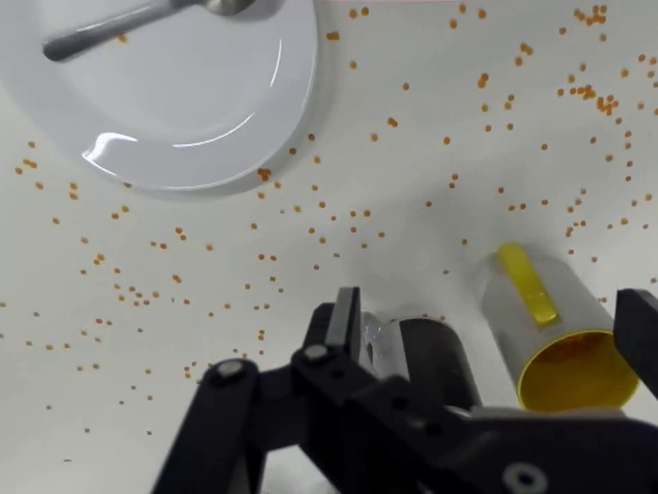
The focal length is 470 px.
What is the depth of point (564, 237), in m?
0.36
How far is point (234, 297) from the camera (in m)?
0.37
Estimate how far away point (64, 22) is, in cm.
27.3
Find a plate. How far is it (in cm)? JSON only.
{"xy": [188, 90], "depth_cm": 29.3}
